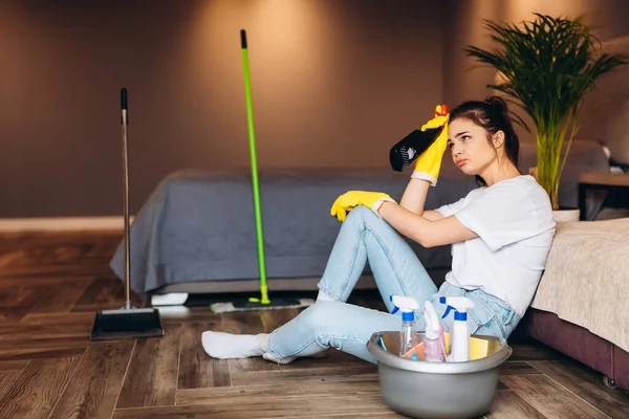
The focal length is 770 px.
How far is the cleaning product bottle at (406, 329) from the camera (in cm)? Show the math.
Opposite edges: (398, 295), (403, 356)
Real size ≈ 13.8 cm
Size in the image = √((403 − 398)² + (356 − 295)²) = 61 px
Depth = focal length × real size ÷ size in the image = 770 × 13.8 ÷ 61 = 174.2 cm
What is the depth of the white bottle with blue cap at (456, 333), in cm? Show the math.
Opposite edges: (457, 296), (461, 361)
Real size ≈ 14.2 cm
Size in the image = √((461 − 457)² + (361 − 296)²) = 65 px
Depth = focal length × real size ÷ size in the image = 770 × 14.2 ÷ 65 = 168.2 cm
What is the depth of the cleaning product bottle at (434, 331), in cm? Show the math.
Opposite edges: (430, 302), (433, 362)
Real size ≈ 13.1 cm
Size in the image = √((433 − 430)² + (362 − 302)²) = 60 px
Depth = focal length × real size ÷ size in the image = 770 × 13.1 ÷ 60 = 168.1 cm
